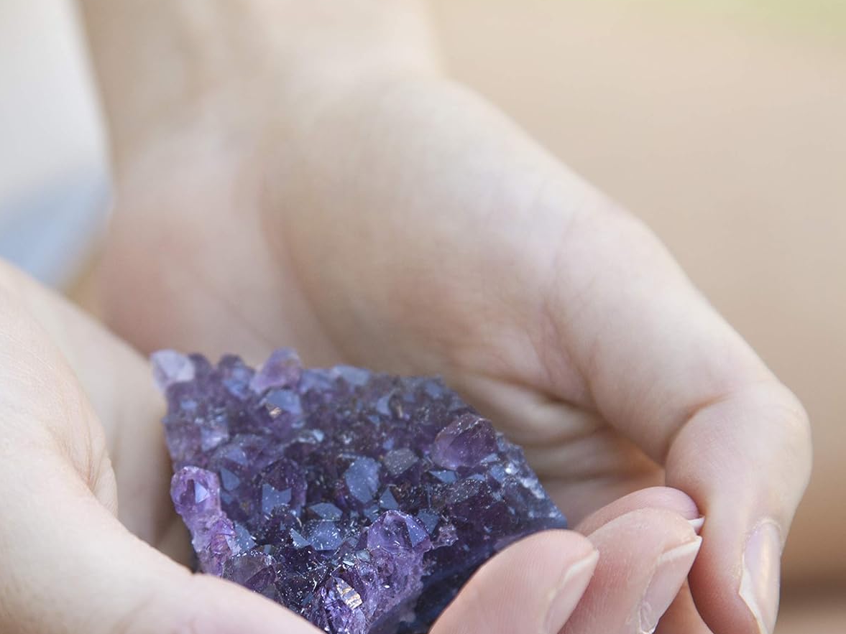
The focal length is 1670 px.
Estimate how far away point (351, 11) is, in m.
0.348
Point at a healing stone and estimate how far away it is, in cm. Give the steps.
Pixel: (343, 487)
Opposite edges: (164, 429), (563, 526)
Size in the image = sqrt((563 - 164)**2 + (526 - 429)**2) = 411 px
True size ~ 6.2 cm
Depth = focal length * true size / size in the image = 1670 * 6.2 / 411 = 25.2 cm
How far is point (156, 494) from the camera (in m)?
0.276
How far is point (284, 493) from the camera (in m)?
0.252
